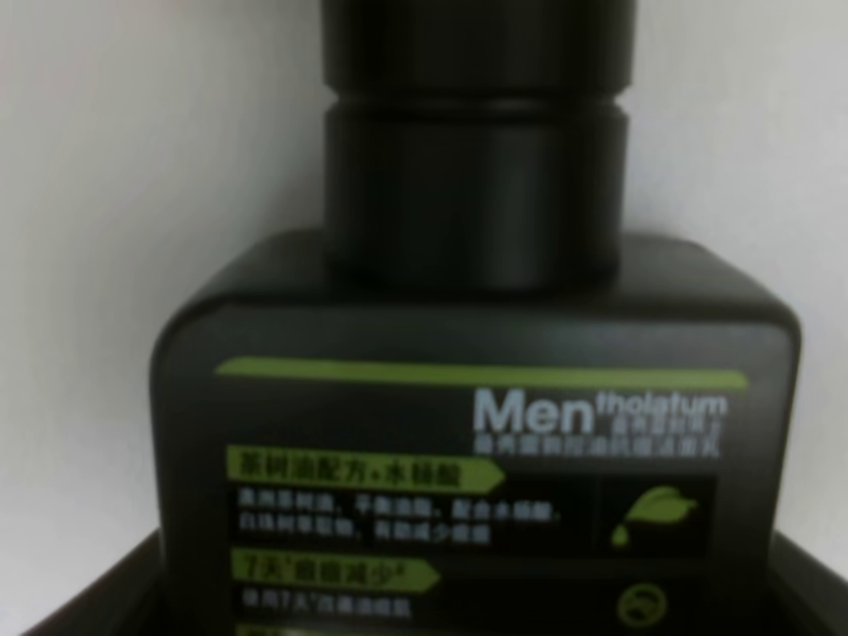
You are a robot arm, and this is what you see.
Operator: The flat dark-green bottle at [477, 439] closer than 2 centimetres to the fingertips? Format: JSON
Robot: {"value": false}
